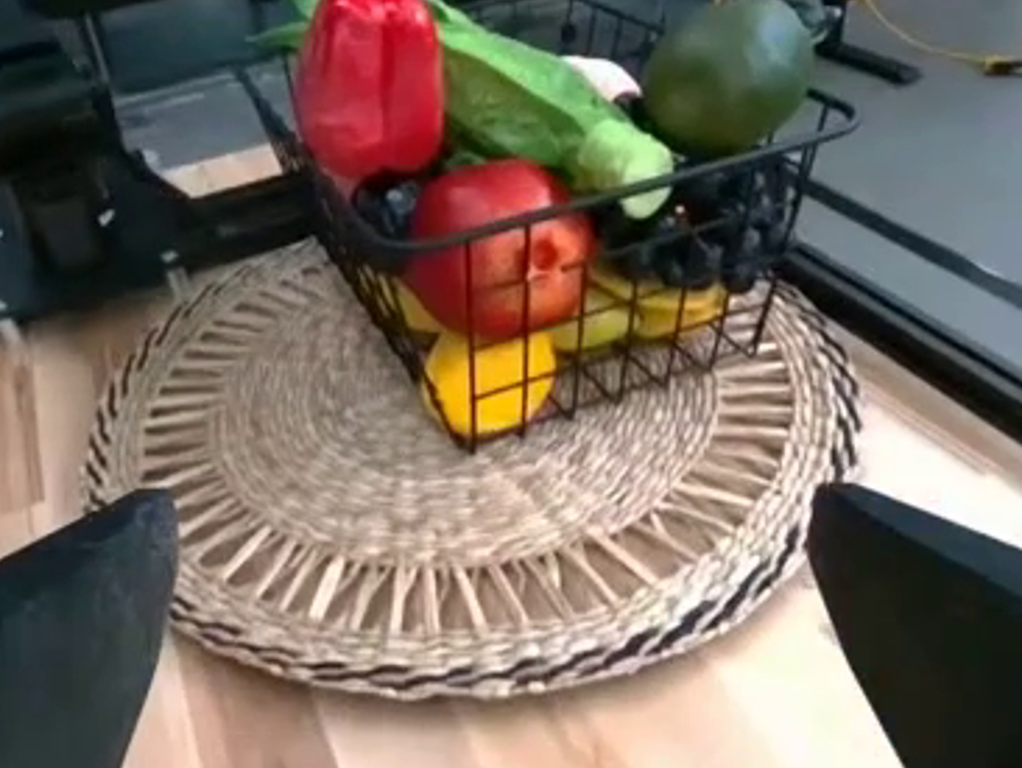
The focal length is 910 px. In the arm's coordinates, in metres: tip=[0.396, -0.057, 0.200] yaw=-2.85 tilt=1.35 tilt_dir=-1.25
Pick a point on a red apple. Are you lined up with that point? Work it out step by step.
Red apple: pixel (495, 238)
Where the gripper would land if it went straight down: below the picture
Error right in the picture: about 0.007 m
Error up in the picture: about 0.243 m
Picture right, in the arm's axes = (cos(yaw), sin(yaw)) = (cos(-2.85), sin(-2.85)) = (-0.958, -0.287)
Picture up, in the arm's axes = (-sin(yaw), cos(yaw)) = (0.287, -0.958)
Move = error right * picture right + error up * picture up = 0.007 * (-0.958, -0.287) + 0.243 * (0.287, -0.958) = (0.063, -0.235) m
New position = tip + move = (0.396, -0.057) + (0.063, -0.235) = (0.459, -0.292) m
Distance to move = sqrt(0.063^2 + (-0.235)^2) = 0.243 m
Lined up (within 0.02 m)? 0.243 >= 0.02, so no
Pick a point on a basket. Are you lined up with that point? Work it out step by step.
Basket: pixel (632, 283)
Where the gripper would land if it went straight down: below the picture
Error right in the picture: about 0.068 m
Error up in the picture: about 0.283 m
Picture right, in the arm's axes = (cos(yaw), sin(yaw)) = (cos(-2.85), sin(-2.85)) = (-0.958, -0.287)
Picture up, in the arm's axes = (-sin(yaw), cos(yaw)) = (0.287, -0.958)
Move = error right * picture right + error up * picture up = 0.068 * (-0.958, -0.287) + 0.283 * (0.287, -0.958) = (0.016, -0.291) m
New position = tip + move = (0.396, -0.057) + (0.016, -0.291) = (0.412, -0.348) m
Distance to move = sqrt(0.016^2 + (-0.291)^2) = 0.291 m
Lined up (within 0.02 m)? 0.291 >= 0.02, so no
